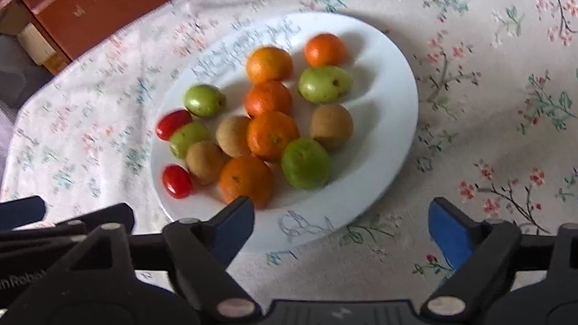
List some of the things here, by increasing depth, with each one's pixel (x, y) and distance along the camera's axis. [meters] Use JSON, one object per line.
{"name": "green fruit", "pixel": [305, 164], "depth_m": 0.199}
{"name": "orange citrus fruit", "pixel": [249, 176], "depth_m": 0.203}
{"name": "brown round fruit", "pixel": [331, 126], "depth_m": 0.215}
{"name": "red cherry tomato", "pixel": [176, 180], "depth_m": 0.216}
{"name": "orange citrus fruit", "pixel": [269, 134], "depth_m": 0.217}
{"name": "brown round fruit", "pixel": [205, 160], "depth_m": 0.224}
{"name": "brown round fruit", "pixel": [231, 133], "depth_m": 0.229}
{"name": "green fruit", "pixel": [327, 84], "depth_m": 0.234}
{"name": "orange citrus fruit", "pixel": [267, 96], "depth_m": 0.237}
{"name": "green fruit", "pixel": [189, 134], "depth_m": 0.237}
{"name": "white plate", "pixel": [382, 102], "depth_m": 0.239}
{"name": "red cherry tomato", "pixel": [167, 124], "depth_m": 0.245}
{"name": "orange citrus fruit", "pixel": [268, 63], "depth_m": 0.252}
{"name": "green fruit", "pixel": [204, 100], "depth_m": 0.253}
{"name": "orange citrus fruit", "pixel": [323, 49], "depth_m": 0.254}

